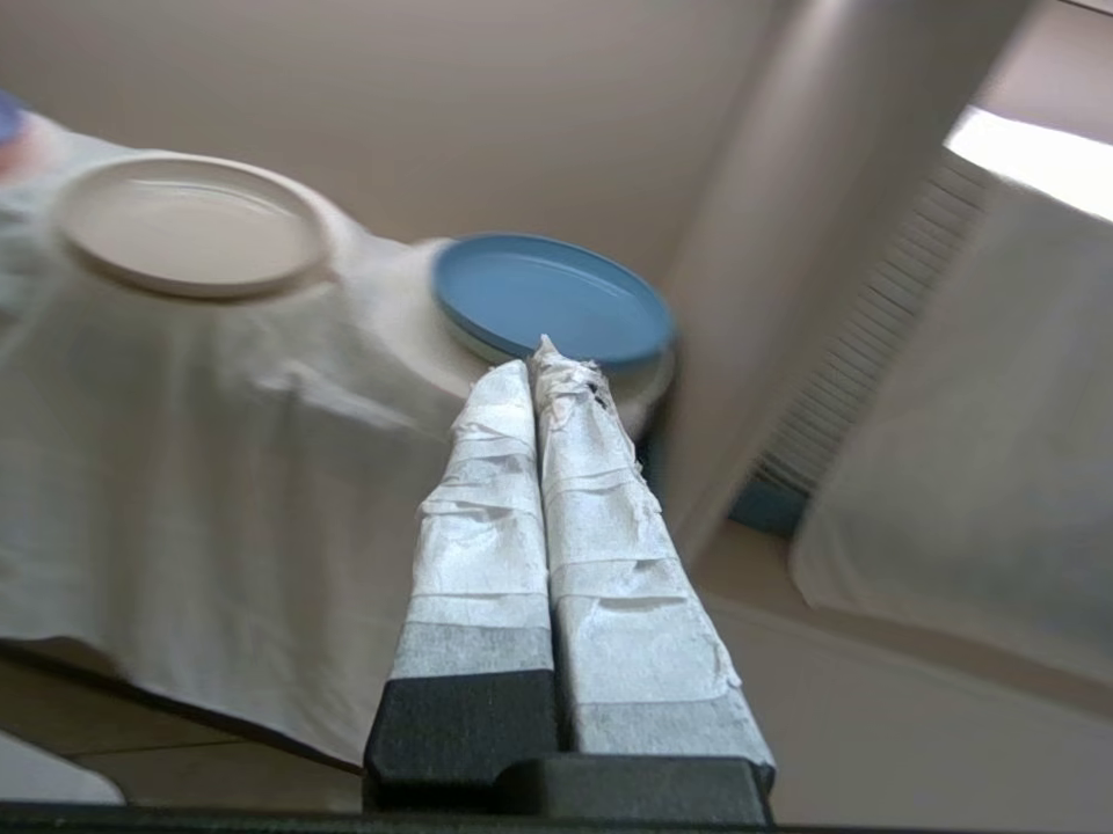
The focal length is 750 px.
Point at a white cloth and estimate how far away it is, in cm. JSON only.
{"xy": [79, 459], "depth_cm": 53.1}
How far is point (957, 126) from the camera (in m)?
0.335
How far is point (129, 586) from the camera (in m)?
0.571
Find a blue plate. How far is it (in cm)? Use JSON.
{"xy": [522, 285], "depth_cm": 63.9}
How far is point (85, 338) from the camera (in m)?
0.517
